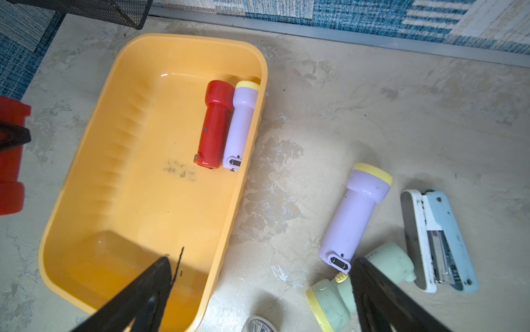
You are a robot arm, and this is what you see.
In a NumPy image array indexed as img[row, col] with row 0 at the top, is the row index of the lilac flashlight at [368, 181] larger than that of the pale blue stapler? no
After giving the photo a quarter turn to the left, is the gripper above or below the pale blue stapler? below
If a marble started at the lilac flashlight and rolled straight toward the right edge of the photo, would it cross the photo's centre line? no
